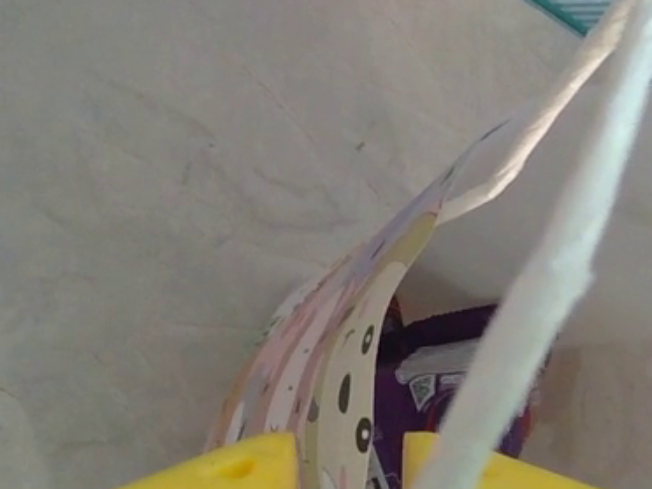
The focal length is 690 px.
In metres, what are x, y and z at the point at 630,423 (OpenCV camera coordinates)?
(0.124, 0.073, 0.281)

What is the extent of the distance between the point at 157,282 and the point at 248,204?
69mm

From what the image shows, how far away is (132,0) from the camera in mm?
398

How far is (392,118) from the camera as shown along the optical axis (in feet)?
1.486

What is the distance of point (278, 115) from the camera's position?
0.419 metres

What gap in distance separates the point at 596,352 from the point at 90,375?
0.239 m

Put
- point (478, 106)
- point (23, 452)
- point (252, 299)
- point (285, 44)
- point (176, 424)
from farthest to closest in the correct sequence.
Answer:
point (478, 106)
point (285, 44)
point (252, 299)
point (176, 424)
point (23, 452)

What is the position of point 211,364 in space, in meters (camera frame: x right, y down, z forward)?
(-0.060, 0.063, 0.369)

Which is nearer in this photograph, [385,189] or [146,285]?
[146,285]

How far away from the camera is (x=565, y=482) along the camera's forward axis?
2.93 inches

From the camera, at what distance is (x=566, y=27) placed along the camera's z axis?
0.549 m

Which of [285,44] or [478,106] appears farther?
[478,106]

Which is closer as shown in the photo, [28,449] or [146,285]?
[28,449]

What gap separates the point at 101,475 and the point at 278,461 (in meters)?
0.287

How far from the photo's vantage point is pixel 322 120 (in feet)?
1.414

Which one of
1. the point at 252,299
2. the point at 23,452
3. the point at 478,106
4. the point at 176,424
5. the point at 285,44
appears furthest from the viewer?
the point at 478,106

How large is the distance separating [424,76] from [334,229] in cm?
13.6

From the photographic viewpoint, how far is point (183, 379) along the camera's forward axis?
0.361 meters

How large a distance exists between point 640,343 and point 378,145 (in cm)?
21.5

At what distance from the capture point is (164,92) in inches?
15.49

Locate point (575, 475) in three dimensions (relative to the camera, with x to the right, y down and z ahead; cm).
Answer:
(11.0, 10.1, 30.4)

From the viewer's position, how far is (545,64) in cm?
52.2

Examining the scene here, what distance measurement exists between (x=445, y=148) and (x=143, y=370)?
0.241m
